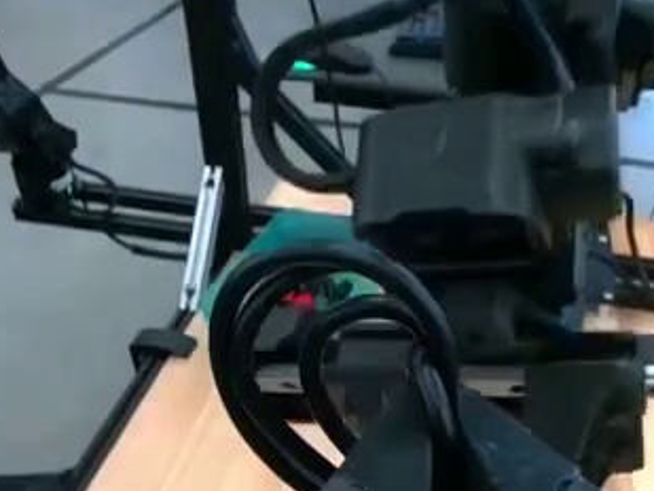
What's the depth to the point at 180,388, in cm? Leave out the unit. 63.0
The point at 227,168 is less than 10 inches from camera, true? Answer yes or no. no
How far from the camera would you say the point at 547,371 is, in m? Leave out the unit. 0.193
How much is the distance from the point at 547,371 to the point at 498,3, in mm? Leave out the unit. 109
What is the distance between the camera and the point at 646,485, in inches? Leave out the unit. 20.8
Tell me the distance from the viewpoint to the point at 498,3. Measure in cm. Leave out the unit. 20.4
